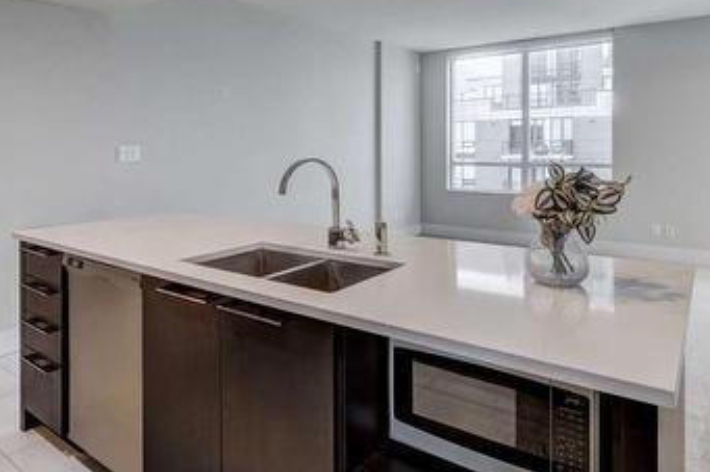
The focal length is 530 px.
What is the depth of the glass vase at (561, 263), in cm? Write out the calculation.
Edge pixels: (526, 261), (589, 261)
Physical size ≈ 17.5 cm
Size in pixels = 589 - 526 = 63 px
Distance from the camera = focal length · physical size / size in pixels = 530 · 17.5 / 63 = 147.2 cm
